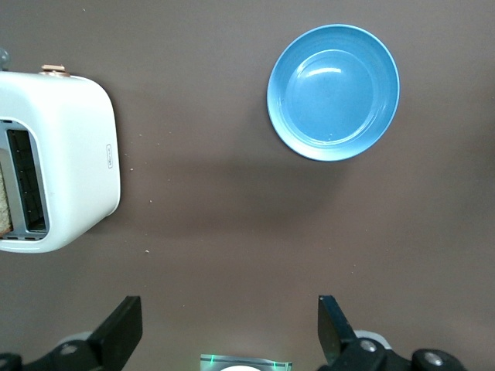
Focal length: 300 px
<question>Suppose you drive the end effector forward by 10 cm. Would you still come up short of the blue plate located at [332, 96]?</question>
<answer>yes</answer>
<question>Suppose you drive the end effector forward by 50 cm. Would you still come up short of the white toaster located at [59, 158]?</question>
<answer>no</answer>
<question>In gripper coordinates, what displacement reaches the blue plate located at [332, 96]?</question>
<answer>It's 14.0 cm right, 18.0 cm up and 32.2 cm forward.</answer>
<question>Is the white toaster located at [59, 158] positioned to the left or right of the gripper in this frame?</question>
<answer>Left, I think.</answer>
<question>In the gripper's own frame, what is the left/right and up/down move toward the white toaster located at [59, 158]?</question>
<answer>Move 21.7 cm left and 8.2 cm up.</answer>
